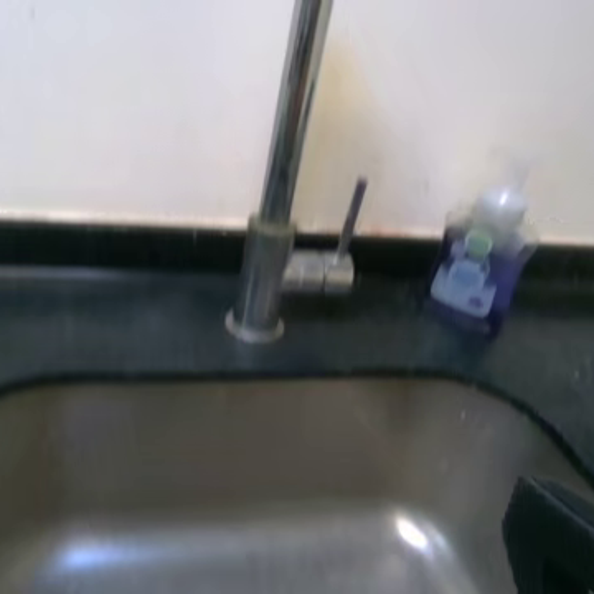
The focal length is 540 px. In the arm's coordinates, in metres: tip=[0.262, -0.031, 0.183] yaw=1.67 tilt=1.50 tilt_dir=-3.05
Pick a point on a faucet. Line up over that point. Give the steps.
Faucet: at (279, 183)
Where the gripper would land: below the image
Gap right in the image: about 0.024 m
Gap up in the image: about 0.309 m
Image right, in the arm's axes = (cos(yaw), sin(yaw)) = (cos(1.67), sin(1.67)) = (-0.099, 0.995)
Image up, in the arm's axes = (-sin(yaw), cos(yaw)) = (-0.995, -0.099)
Move = gap right * image right + gap up * image up = 0.024 * (-0.099, 0.995) + 0.309 * (-0.995, -0.099) = (-0.310, -0.007) m
New position = tip + move = (0.262, -0.031) + (-0.310, -0.007) = (-0.048, -0.038) m
Length of the move = sqrt((-0.310)^2 + (-0.007)^2) = 0.310 m
Lined up before moving (within 0.02 m)? 0.310 >= 0.02, so no
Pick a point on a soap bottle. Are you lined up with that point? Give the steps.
Soap bottle: at (480, 254)
Where the gripper would land: below the image
Gap right in the image: about 0.211 m
Gap up in the image: about 0.360 m
Image right, in the arm's axes = (cos(yaw), sin(yaw)) = (cos(1.67), sin(1.67)) = (-0.099, 0.995)
Image up, in the arm's axes = (-sin(yaw), cos(yaw)) = (-0.995, -0.099)
Move = gap right * image right + gap up * image up = 0.211 * (-0.099, 0.995) + 0.360 * (-0.995, -0.099) = (-0.379, 0.174) m
New position = tip + move = (0.262, -0.031) + (-0.379, 0.174) = (-0.117, 0.143) m
Length of the move = sqrt((-0.379)^2 + 0.174^2) = 0.417 m
Lined up (within 0.02 m)? 0.417 >= 0.02, so no
